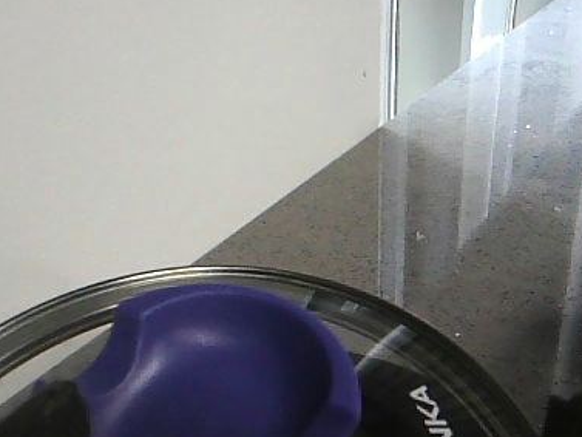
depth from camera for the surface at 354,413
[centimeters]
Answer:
The camera is 19.4 centimeters from the surface at 354,413.
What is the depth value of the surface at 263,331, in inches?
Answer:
Depth: 8.8 inches.
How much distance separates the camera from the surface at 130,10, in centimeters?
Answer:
It's roughly 44.2 centimeters from the lens.
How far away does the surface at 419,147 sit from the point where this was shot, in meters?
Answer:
Close to 0.713 meters.
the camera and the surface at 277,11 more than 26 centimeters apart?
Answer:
Yes.
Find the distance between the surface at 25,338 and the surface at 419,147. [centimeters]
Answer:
Looks like 53.2 centimeters.
